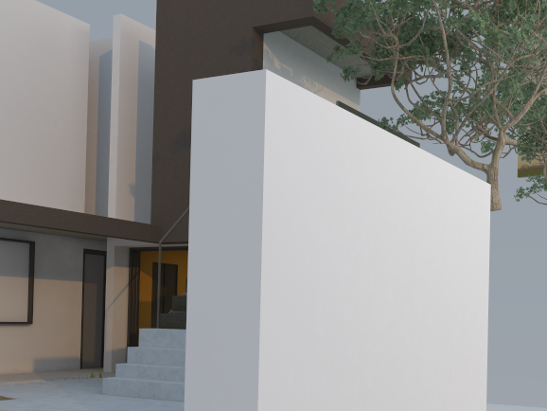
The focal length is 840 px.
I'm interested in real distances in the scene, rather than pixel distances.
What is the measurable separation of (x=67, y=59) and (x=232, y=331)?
1050 cm

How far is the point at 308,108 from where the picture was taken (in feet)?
16.4

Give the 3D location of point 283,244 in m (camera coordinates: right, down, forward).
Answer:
(0.06, 0.22, 4.66)

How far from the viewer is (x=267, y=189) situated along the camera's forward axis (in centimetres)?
454

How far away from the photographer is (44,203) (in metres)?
13.4

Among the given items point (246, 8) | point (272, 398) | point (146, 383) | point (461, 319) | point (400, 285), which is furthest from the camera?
point (246, 8)

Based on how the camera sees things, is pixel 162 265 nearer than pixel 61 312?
No

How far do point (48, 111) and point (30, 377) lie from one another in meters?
4.29

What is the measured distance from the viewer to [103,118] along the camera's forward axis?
593 inches

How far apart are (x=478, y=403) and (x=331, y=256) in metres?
3.32

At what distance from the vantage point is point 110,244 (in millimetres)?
13567

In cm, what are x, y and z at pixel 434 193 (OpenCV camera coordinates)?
(131, -9, 680)

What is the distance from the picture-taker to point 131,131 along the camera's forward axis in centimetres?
1404

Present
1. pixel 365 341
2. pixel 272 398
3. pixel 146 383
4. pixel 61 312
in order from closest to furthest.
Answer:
pixel 272 398, pixel 365 341, pixel 146 383, pixel 61 312

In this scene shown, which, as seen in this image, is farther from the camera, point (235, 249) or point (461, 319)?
point (461, 319)

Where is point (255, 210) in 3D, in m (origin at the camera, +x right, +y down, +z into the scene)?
(-0.09, 0.03, 4.51)

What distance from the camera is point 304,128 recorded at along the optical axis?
16.2ft

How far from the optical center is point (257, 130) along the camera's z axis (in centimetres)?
457

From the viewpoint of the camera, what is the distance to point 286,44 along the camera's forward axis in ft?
42.9

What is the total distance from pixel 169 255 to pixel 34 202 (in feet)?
8.58

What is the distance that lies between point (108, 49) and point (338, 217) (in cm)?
1082

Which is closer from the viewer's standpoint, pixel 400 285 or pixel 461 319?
pixel 400 285

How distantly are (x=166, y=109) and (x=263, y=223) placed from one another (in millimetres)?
8681
